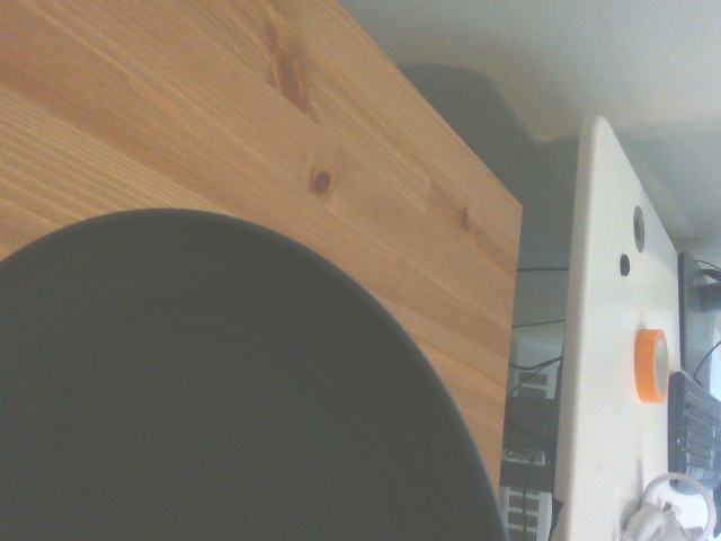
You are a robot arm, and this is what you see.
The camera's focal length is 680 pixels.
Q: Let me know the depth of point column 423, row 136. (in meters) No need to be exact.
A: 0.52
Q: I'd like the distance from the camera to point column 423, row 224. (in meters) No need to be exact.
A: 0.52
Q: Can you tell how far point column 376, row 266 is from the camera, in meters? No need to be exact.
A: 0.46
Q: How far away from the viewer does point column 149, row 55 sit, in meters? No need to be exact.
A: 0.32
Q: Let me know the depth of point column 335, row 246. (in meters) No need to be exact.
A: 0.42
